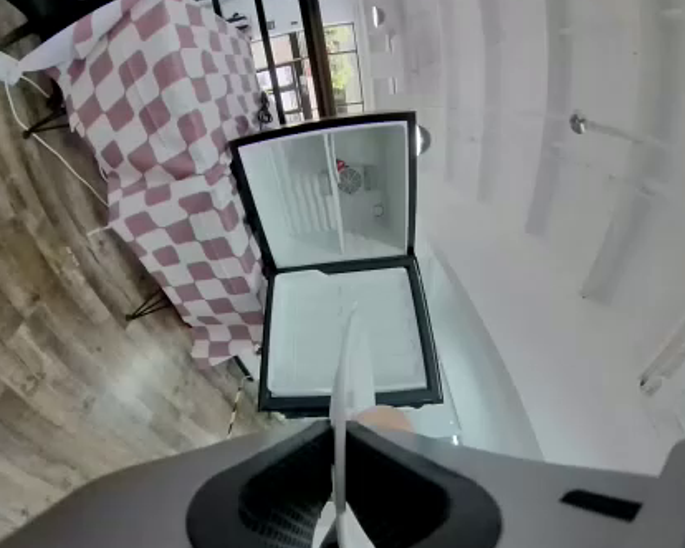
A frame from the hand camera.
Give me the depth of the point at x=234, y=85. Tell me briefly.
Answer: Approximately 642 millimetres.
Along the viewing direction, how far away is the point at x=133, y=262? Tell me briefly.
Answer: Its depth is about 978 millimetres.
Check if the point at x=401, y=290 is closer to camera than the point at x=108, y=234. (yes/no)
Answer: yes
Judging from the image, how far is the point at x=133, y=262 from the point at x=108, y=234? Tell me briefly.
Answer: They're about 182 millimetres apart.
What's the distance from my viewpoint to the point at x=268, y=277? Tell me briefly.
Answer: It's 712 millimetres away.
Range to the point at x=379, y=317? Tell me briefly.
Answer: 639 millimetres.
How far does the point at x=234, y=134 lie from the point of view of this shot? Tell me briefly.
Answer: 642 millimetres.
